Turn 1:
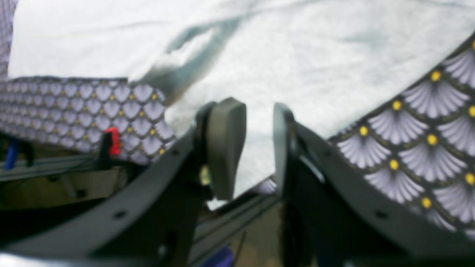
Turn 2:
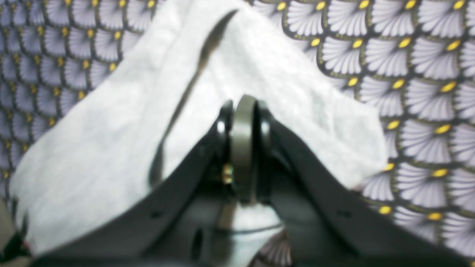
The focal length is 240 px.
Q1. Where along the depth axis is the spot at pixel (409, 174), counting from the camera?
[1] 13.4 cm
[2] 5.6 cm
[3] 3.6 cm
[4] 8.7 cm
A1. 1

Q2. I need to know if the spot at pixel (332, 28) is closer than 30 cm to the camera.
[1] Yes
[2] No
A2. 1

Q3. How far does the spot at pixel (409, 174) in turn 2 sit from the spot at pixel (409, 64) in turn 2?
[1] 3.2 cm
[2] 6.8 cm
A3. 2

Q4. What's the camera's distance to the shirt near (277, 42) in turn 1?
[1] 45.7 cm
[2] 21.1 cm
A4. 2

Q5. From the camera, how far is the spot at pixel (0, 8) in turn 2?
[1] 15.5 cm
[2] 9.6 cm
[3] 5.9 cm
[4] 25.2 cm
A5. 4

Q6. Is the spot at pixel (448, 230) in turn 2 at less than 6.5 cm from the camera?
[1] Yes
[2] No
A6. 2

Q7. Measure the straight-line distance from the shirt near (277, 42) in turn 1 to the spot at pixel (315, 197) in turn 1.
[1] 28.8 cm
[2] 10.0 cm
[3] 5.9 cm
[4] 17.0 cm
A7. 4

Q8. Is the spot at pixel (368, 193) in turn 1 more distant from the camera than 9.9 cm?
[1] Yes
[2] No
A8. 2

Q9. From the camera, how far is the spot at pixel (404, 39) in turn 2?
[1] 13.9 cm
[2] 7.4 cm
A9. 1

